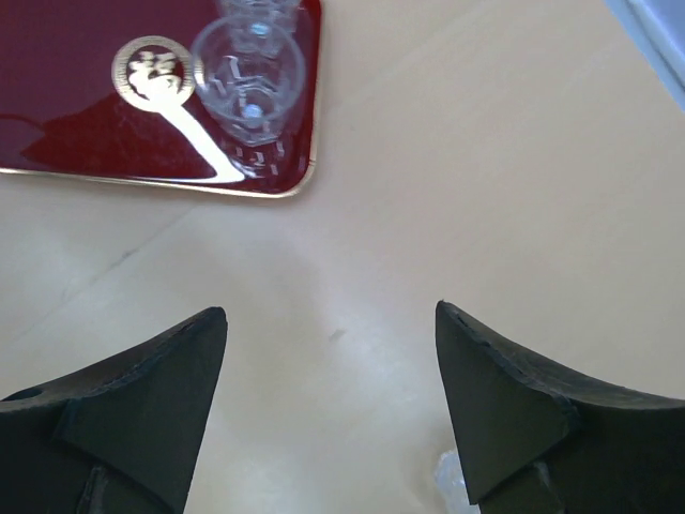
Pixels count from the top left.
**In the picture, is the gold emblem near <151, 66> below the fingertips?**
no

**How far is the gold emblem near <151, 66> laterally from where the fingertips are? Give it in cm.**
13.0 cm to the left

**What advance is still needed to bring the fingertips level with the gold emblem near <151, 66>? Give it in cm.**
21.4 cm

